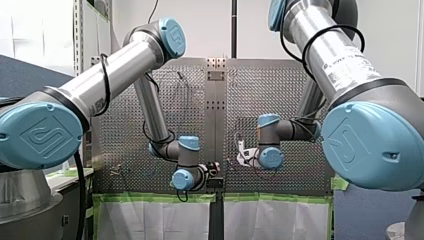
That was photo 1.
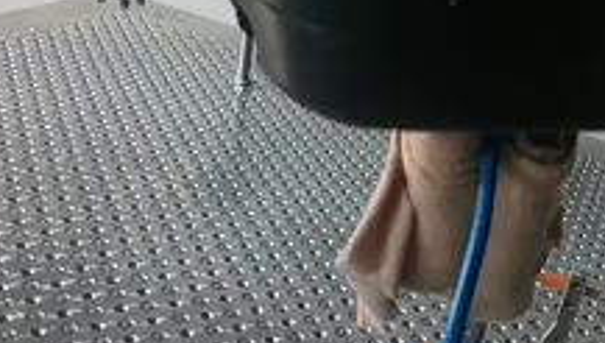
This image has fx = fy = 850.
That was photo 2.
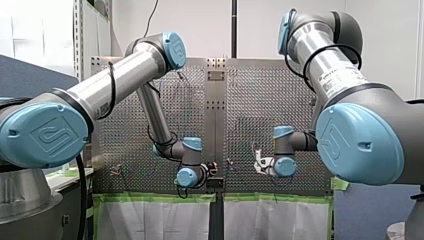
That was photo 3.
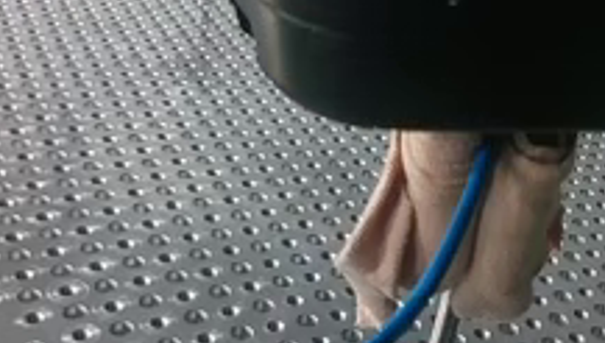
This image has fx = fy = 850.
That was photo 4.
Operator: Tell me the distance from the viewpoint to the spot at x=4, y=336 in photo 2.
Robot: Relative to the camera, the spot at x=4, y=336 in photo 2 sits at a depth of 44.5 centimetres.
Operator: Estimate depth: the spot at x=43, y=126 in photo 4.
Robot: The spot at x=43, y=126 in photo 4 is at a depth of 47.5 centimetres.
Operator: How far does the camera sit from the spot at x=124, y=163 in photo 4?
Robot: The depth of the spot at x=124, y=163 in photo 4 is 45.1 centimetres.
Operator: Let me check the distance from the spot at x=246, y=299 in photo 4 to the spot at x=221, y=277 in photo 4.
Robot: The spot at x=221, y=277 in photo 4 lies at a distance from the spot at x=246, y=299 in photo 4 of about 1.8 centimetres.
